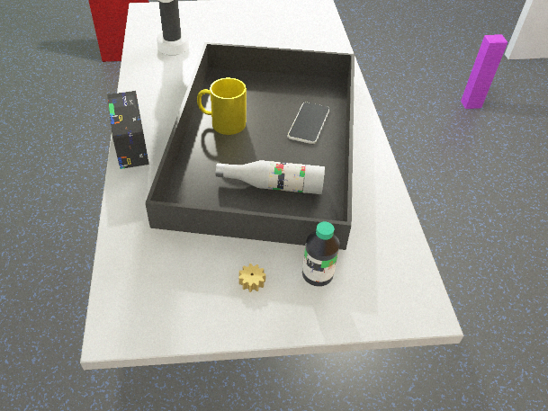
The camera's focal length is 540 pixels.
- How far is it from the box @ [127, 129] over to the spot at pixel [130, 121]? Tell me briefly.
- As the crow flies, the box @ [127, 129] to the spot at pixel [130, 121] is 0.028 m.
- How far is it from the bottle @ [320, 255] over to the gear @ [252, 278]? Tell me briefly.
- As the crow flies, the bottle @ [320, 255] to the gear @ [252, 278] is 0.139 m.
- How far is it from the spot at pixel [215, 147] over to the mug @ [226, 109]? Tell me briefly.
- As the crow flies, the spot at pixel [215, 147] to the mug @ [226, 109] is 0.092 m.
